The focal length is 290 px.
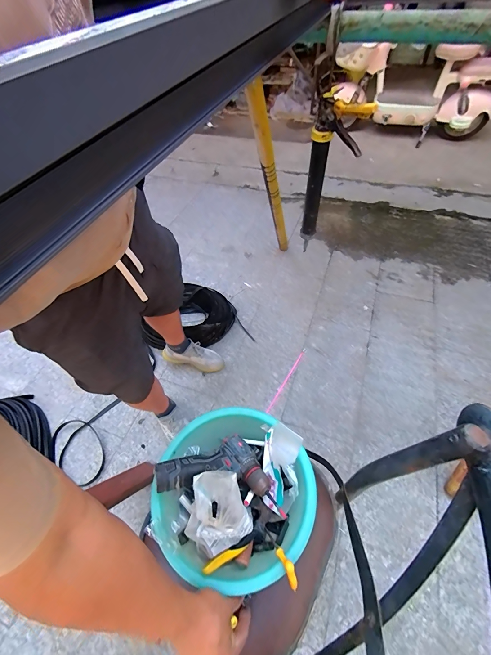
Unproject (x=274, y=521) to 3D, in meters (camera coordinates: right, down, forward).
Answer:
(0.058, 0.379, 0.560)

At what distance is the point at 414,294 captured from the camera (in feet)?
4.866

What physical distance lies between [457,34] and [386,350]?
1.059 m

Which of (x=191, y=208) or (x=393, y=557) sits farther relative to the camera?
(x=191, y=208)

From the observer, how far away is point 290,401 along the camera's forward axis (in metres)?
1.221

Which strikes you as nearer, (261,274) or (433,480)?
(433,480)

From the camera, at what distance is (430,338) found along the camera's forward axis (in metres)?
1.337

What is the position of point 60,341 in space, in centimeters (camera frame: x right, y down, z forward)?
(-36.3, 2.7, 56.0)

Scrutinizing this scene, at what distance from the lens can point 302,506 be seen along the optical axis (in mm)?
554

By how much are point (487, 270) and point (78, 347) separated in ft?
6.237

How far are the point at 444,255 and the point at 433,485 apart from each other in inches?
48.61

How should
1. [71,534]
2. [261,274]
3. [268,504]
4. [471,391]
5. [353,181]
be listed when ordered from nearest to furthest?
[71,534]
[268,504]
[471,391]
[261,274]
[353,181]

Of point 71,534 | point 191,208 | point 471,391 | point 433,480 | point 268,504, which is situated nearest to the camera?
point 71,534

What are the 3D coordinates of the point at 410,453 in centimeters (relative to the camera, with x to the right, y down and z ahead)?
(22.1, 16.9, 38.4)

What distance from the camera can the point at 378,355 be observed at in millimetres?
1319

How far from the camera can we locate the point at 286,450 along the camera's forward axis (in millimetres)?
571

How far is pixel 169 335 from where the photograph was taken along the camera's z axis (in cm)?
111.4

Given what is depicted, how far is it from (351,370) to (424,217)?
1.215 meters

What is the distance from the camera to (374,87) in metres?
2.119

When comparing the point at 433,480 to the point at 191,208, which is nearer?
the point at 433,480

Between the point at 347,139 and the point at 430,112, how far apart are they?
1.853 m

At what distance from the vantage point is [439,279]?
1541 millimetres

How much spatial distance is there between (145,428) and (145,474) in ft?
0.681
